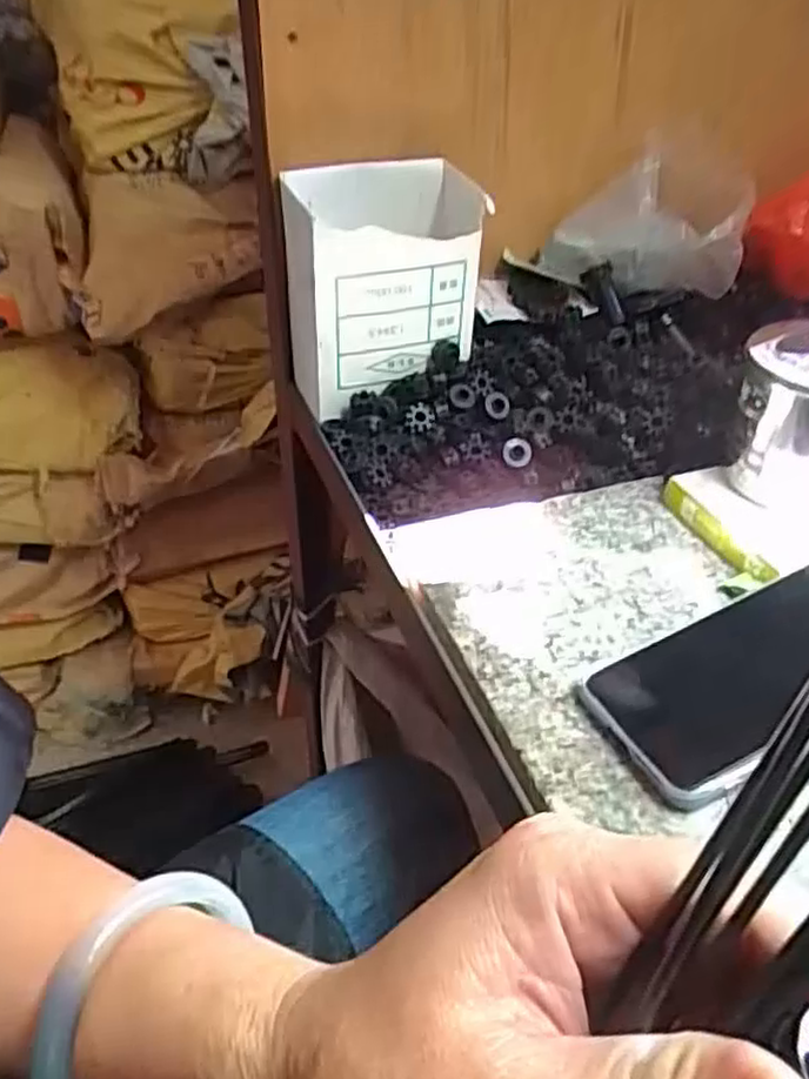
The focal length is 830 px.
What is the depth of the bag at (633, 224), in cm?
57.7
